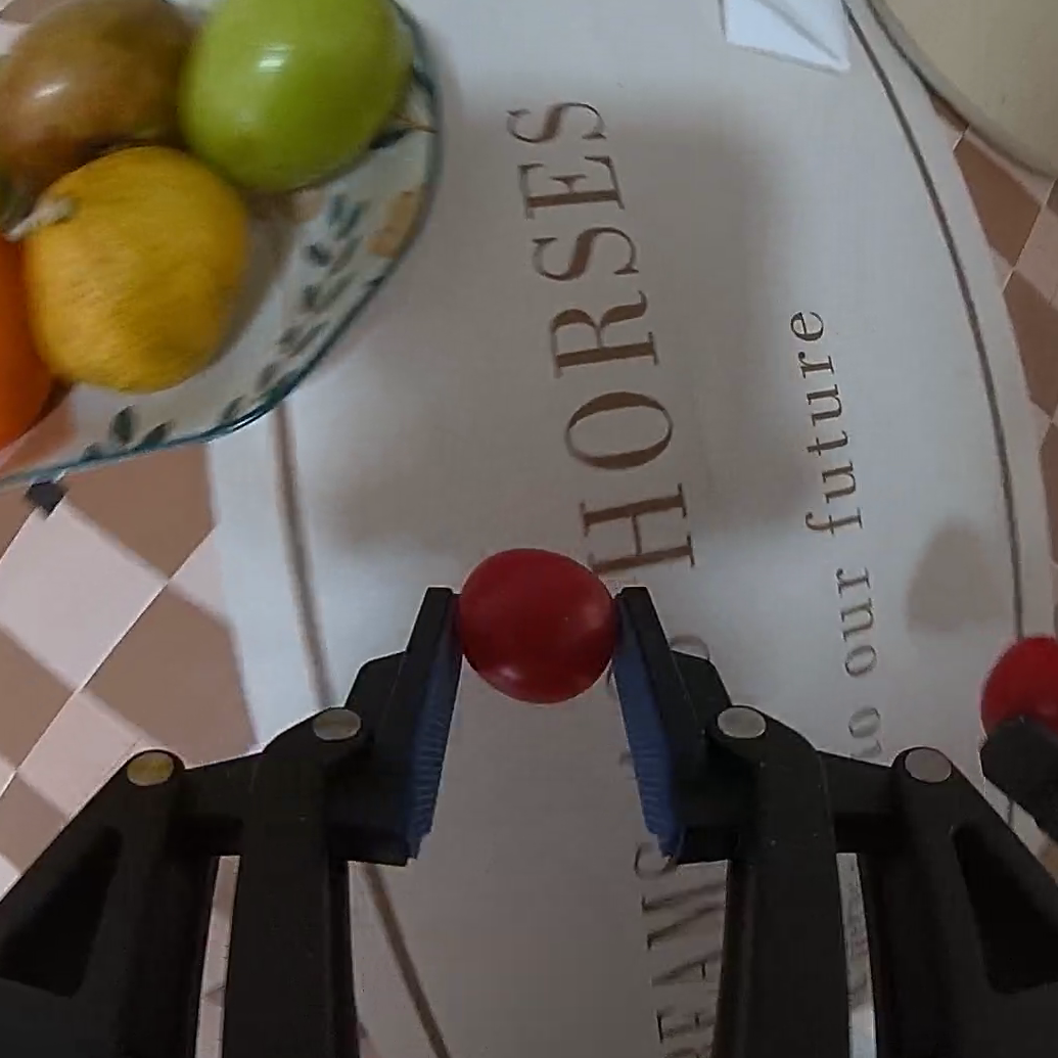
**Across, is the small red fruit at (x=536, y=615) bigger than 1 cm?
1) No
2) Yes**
2)

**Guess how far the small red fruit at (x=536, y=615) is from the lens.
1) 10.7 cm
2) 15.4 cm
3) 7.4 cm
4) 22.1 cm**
1)

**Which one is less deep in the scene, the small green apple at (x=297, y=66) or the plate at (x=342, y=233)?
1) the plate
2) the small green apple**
2)

